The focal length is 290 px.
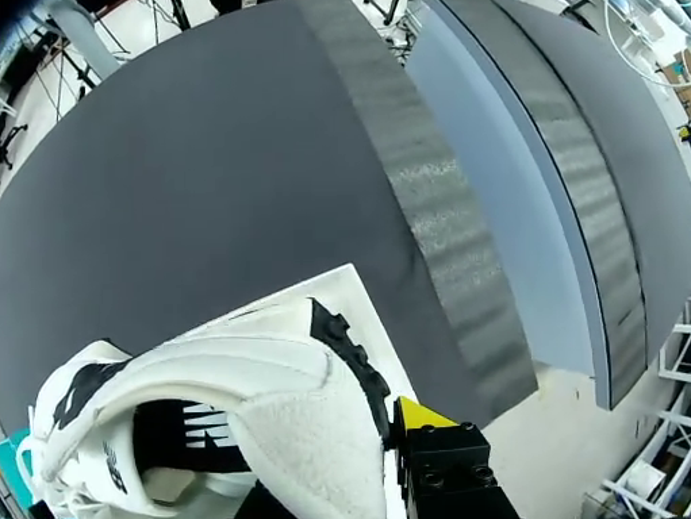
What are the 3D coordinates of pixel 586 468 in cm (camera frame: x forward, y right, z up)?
(111.1, 178.8, -154.5)

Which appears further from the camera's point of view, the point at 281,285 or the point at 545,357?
the point at 545,357

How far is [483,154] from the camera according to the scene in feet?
2.23

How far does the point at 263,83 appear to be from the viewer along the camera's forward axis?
1.356 feet

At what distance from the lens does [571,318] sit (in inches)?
20.77

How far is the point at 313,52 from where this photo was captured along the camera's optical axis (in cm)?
43.0

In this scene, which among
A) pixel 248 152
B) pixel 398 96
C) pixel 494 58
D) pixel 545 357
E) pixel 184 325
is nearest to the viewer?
pixel 184 325

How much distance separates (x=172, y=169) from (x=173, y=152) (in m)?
0.03

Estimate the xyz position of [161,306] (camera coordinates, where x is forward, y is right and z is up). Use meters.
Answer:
(0.355, -0.274, -0.060)

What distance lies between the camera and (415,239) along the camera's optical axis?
15.52 inches

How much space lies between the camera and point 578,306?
1.629 feet

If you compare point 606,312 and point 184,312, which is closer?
point 184,312

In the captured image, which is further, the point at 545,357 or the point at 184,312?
the point at 545,357

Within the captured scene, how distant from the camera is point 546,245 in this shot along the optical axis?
560 millimetres

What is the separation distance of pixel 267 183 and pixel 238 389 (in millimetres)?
361

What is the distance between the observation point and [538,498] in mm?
1079

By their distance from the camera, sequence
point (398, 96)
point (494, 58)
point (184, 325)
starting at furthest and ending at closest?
1. point (494, 58)
2. point (398, 96)
3. point (184, 325)

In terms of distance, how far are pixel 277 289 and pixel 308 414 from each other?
0.31m

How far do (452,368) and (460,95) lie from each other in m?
0.70

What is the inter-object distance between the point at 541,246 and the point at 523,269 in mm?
118

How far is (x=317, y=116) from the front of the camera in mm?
410

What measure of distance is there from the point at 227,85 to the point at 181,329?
16.03 inches

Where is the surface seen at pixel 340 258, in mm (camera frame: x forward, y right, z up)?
(383, -7, 1)
